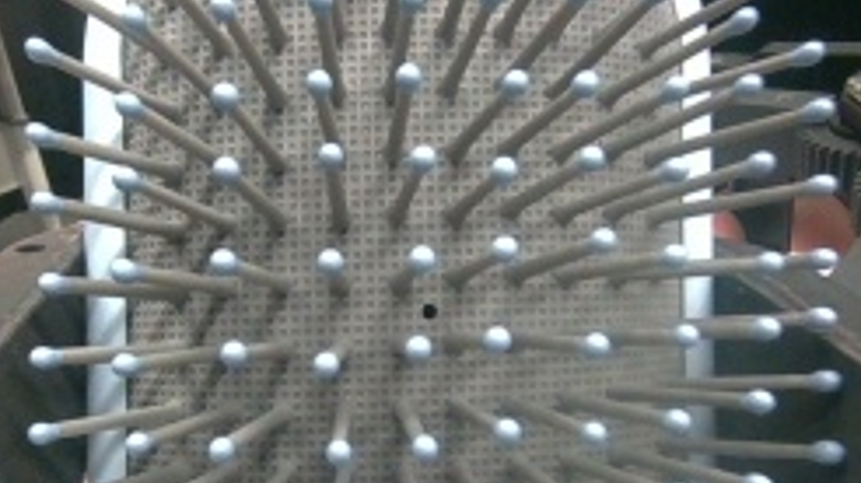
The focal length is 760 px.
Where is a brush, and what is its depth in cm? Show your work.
Position in the image: (411, 183)
Edges: (92, 329), (824, 329)
Apparent span = 824 - 92 = 732 px
Real span ≈ 8.1 cm
Depth = focal length × real span / apparent span = 760 × 8.1 / 732 = 8.4 cm
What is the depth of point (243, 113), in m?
0.08
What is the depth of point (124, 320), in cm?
9.0
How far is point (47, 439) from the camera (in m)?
0.08
